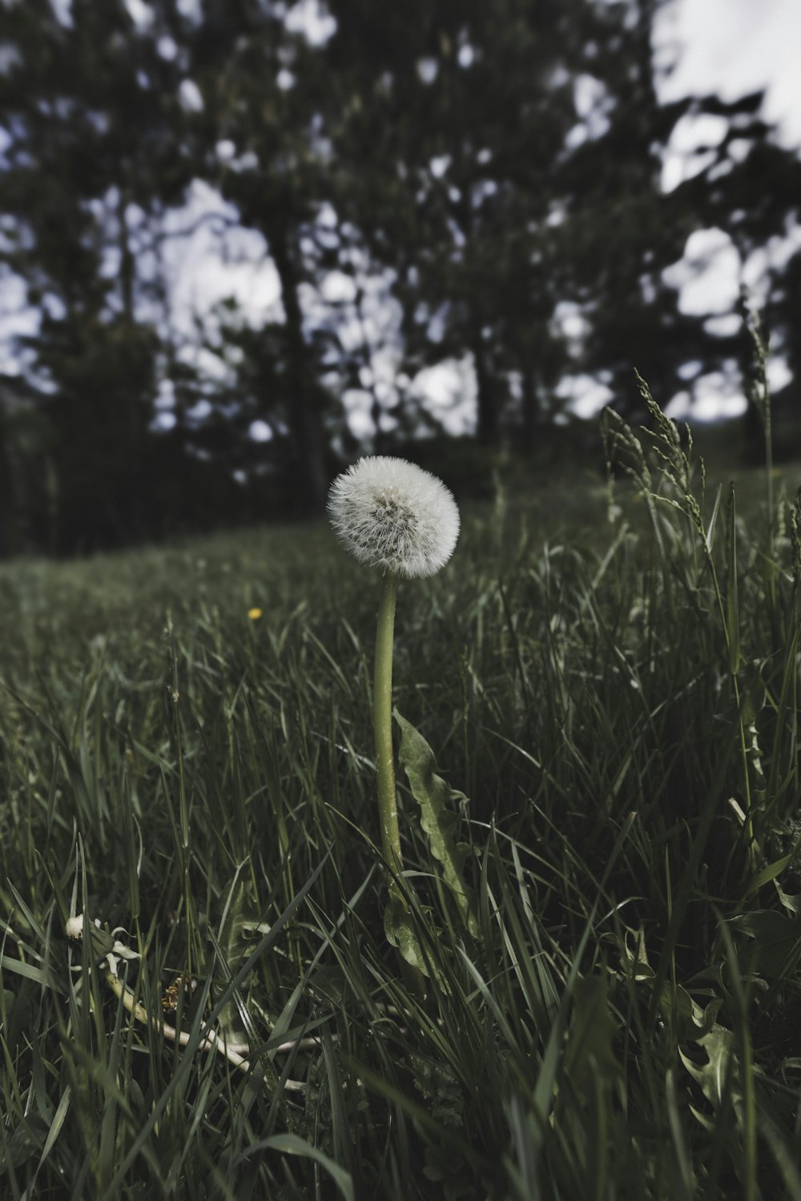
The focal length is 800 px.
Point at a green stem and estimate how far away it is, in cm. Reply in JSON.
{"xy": [391, 759], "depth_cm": 25.2}
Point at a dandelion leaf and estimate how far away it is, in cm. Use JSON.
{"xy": [436, 816], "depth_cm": 27.7}
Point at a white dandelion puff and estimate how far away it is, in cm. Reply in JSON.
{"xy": [394, 516], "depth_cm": 26.5}
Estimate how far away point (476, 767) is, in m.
0.346
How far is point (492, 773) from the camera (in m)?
0.349
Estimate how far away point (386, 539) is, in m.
0.261
